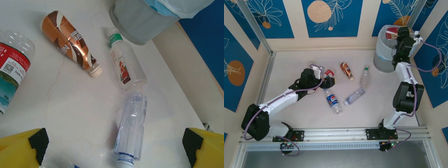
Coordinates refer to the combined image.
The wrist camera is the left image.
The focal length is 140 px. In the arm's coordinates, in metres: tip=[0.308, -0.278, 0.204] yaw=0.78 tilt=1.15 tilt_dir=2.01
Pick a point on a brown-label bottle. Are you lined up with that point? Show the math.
Brown-label bottle: at (70, 39)
Going straight down, the gripper lands at: (46, 157)
Offset right in the picture: about -0.019 m (measured in the arm's xy plane; from this camera angle, the point appears right of the landing spot)
Offset up in the picture: about 0.217 m
Picture right, in the arm's axes = (cos(yaw), sin(yaw)) = (cos(0.78), sin(0.78)) = (0.711, 0.703)
Picture up, in the arm's axes = (-sin(yaw), cos(yaw)) = (-0.703, 0.711)
Move = offset right * picture right + offset up * picture up = -0.019 * (0.711, 0.703) + 0.217 * (-0.703, 0.711) = (-0.166, 0.141) m
New position = tip + move = (0.308, -0.278) + (-0.166, 0.141) = (0.142, -0.137) m
Length of the move = sqrt((-0.166)^2 + 0.141^2) = 0.218 m
Lined up (within 0.02 m)? 0.218 >= 0.02, so no
